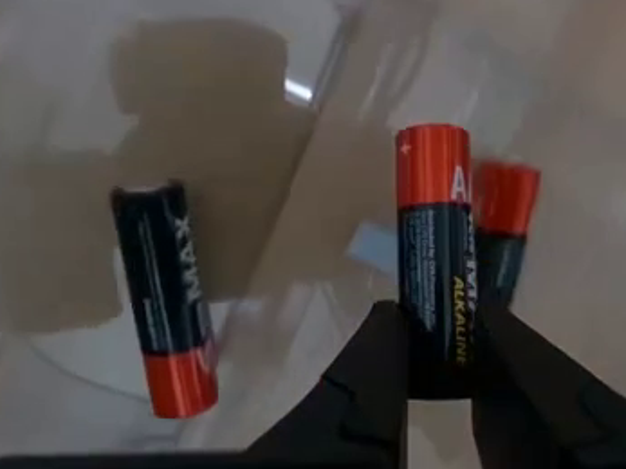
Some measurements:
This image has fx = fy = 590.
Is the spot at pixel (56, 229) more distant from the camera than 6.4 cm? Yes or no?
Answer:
Yes
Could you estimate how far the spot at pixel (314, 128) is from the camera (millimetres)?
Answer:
Close to 132 mm.
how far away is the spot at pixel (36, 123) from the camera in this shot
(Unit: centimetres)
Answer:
The spot at pixel (36, 123) sits about 12.2 cm away.
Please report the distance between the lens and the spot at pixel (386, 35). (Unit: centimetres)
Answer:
That's 13.0 cm.
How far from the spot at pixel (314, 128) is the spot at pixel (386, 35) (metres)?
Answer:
The distance is about 0.027 m.
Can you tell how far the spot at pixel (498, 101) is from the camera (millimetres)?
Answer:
About 139 mm from the camera.
